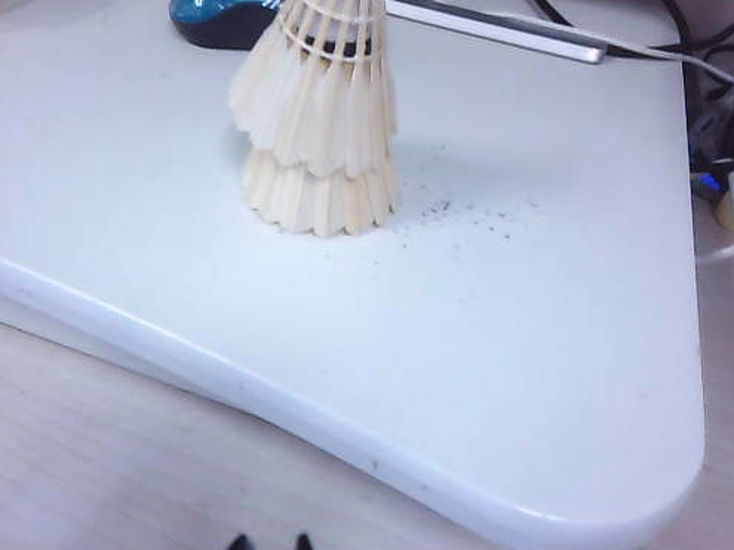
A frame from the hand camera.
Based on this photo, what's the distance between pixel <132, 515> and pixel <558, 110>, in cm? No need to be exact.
27 cm
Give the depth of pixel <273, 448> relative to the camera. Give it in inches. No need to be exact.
10 in
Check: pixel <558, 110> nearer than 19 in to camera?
Yep
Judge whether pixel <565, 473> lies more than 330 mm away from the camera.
Nope
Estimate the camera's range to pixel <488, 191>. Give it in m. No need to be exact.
0.28 m
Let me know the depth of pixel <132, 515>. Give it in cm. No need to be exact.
22 cm
